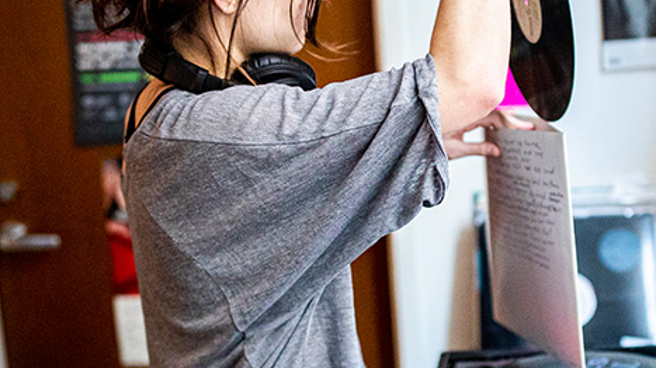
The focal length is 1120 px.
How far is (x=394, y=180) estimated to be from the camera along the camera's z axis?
1072mm

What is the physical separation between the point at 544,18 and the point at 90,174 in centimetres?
146

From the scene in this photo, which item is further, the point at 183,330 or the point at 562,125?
the point at 562,125

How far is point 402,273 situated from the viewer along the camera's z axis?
7.48ft

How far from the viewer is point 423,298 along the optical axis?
2305mm

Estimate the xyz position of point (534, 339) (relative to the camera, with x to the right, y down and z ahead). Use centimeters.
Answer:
(27, 20, 143)

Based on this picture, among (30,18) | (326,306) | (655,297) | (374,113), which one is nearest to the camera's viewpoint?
(374,113)

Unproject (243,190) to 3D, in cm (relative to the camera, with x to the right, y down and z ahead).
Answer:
(-8, 1, 111)

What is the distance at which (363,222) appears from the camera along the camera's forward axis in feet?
3.63

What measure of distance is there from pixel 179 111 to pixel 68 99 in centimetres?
145

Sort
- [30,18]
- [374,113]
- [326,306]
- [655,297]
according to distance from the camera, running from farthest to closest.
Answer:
[30,18] → [655,297] → [326,306] → [374,113]

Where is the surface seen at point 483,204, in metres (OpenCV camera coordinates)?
(0.31, 0.04, 2.20)

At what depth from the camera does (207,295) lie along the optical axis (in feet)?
3.91

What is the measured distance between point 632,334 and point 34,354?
1.39 metres

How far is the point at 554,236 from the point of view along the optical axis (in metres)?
1.27

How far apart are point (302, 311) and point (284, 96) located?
0.26m

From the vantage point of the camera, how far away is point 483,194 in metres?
2.22

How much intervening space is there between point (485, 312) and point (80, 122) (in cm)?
100

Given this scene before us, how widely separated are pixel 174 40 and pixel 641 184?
123 cm

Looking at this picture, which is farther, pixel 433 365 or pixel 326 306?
pixel 433 365

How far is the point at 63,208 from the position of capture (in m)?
2.57

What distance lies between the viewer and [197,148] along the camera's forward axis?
111cm

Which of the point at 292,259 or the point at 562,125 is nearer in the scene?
the point at 292,259
